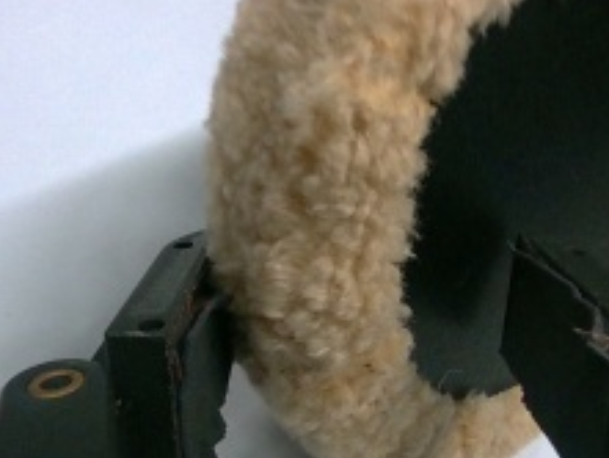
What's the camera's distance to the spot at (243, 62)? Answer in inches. 2.9
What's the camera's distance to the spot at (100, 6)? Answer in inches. 8.0
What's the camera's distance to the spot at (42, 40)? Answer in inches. 7.4
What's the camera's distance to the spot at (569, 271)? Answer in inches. 3.4
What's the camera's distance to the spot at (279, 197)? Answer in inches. 2.9
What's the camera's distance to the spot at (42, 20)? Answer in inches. 7.6
